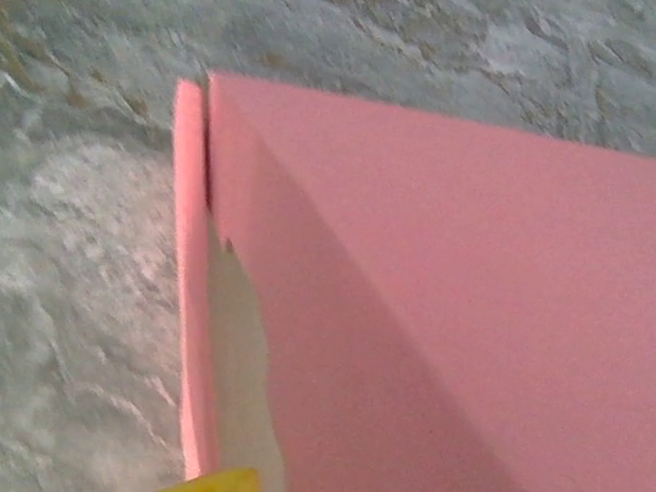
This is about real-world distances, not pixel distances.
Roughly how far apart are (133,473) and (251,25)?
14.3 cm

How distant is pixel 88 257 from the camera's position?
13.9 centimetres

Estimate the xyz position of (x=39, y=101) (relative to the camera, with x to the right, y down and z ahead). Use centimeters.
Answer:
(-7.4, -3.7, 15.2)

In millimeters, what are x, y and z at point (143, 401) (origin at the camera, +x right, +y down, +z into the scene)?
(-42, 35, 129)

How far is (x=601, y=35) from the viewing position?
0.952 ft

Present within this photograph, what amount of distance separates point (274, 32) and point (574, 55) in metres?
0.156

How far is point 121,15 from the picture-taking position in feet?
0.575

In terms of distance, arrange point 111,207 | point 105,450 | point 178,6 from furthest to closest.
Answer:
point 178,6 > point 111,207 > point 105,450

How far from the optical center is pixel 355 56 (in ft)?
0.681

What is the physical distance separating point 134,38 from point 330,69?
6.3 cm

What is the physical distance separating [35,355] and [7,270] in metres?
0.021

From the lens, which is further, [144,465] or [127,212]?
[127,212]

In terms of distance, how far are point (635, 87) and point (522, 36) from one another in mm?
72

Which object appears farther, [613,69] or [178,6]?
[613,69]

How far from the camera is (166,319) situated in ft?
0.457

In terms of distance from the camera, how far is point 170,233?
150 millimetres

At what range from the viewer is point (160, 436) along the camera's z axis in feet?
0.416

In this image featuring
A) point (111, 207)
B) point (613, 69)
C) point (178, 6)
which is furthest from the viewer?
point (613, 69)

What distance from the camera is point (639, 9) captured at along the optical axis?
0.323 metres

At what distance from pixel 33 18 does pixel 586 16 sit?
25.7 centimetres

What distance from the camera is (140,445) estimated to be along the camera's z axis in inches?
4.90

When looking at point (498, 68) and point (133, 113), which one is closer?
point (133, 113)

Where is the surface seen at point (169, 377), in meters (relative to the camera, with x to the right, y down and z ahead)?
(-0.037, 0.031, 0.133)
